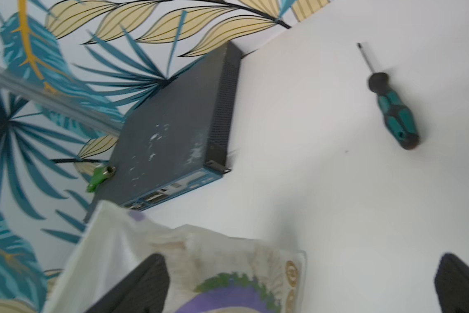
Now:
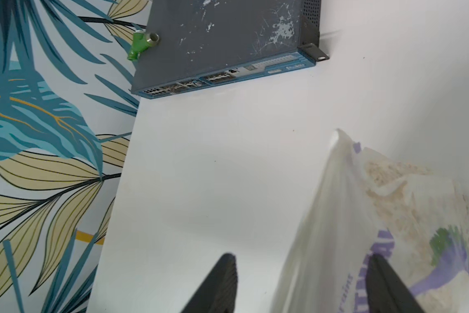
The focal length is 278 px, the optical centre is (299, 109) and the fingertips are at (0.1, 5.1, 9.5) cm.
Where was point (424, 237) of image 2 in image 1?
[201, 277]
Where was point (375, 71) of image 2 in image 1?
[257, 176]
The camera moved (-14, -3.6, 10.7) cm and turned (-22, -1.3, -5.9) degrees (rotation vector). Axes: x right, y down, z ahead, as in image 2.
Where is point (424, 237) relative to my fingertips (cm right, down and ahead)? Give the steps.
Same point in image 1: (201, 277)
Lens distortion: small
Corrected for the turn = (201, 277) rotated by (22, 1.3, 5.9) degrees = (211, 145)
Shift in x = 211 - 424 = -213 px
Pixels from centre = 211 - 299 = -88 px
Depth = (focal length × move right - pixels from centre × move ahead) / shift = (278 × (-14) - (-88) × 10.7) / (-213) = (-3892 - (-941.6)) / (-213) = -2950.4 / (-213) = 13.9 cm
Right of the camera ≈ 6.2 cm
Down from the camera ≈ 5.9 cm
From the fingertips = (right, down, depth) - fingertips = (6.2, 5.9, 13.9) - (0.1, 5.1, 9.5) = (6.1, 0.8, 4.4) cm
Would closing now pinch that exact spot? no
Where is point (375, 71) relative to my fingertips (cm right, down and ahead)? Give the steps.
Same point in image 1: (257, 176)
Lens distortion: small
Corrected for the turn = (257, 176) rotated by (22, 1.3, 5.9) degrees = (263, 64)
Shift in x = 263 - 375 = -112 px
Pixels from centre = 263 - 299 = -36 px
Depth = (focal length × move right - pixels from centre × move ahead) / shift = (278 × (-14) - (-36) × 10.7) / (-112) = (-3892 - (-385.2)) / (-112) = -3506.8 / (-112) = 31.3 cm
Right of the camera ≈ 8.4 cm
Down from the camera ≈ -3.9 cm
From the fingertips = (right, down, depth) - fingertips = (8.4, -3.9, 31.3) - (0.1, 5.1, 9.5) = (8.3, -9.0, 21.8) cm
Would closing now pinch that exact spot? no
